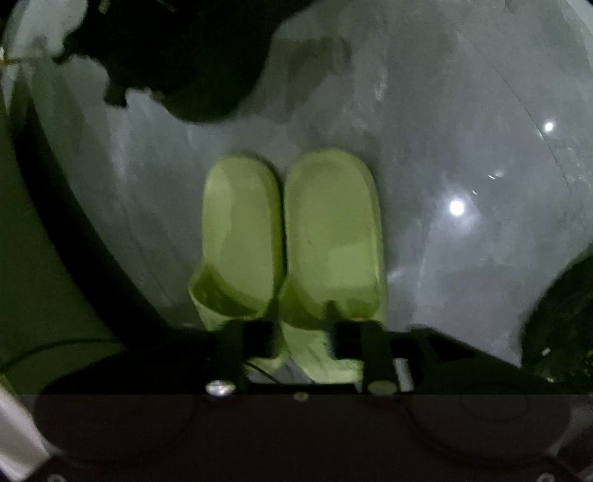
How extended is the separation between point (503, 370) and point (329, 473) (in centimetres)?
5.3

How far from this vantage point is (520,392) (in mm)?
44

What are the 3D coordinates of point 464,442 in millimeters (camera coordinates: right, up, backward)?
(30, -37, -35)

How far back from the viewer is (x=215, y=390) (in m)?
0.055

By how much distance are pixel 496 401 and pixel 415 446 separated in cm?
2.4

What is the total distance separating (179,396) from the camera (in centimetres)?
5.0

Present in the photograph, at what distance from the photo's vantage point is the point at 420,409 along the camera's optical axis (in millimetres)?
47

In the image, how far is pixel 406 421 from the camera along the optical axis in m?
0.045

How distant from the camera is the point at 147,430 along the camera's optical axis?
0.126 feet

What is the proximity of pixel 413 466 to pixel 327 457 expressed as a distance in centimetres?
1.5

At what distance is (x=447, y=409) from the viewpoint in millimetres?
45

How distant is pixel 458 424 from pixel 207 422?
5.0 centimetres

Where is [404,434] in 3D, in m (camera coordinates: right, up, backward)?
(0.019, -0.036, -0.041)

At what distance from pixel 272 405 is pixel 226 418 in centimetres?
1.0

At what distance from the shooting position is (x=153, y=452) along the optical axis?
33 millimetres

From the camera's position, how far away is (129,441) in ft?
0.111

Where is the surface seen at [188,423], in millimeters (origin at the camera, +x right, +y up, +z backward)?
(-23, -35, -43)
